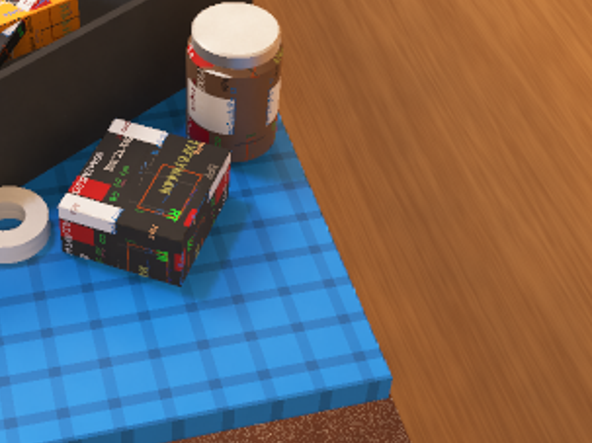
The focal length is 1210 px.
From where the camera sits, does the spot at pixel [8, 55] lie nearer than the spot at pixel [430, 141]? (Y/N) Y
From where the camera sits, does the spot at pixel [108, 215] lie nearer than the spot at pixel [155, 90]? (Y/N) Y
How far is the spot at pixel [245, 61] from me, looking through this camera? Use a full sentence. From the lens, the spot at pixel [245, 61] is about 961 millimetres away.
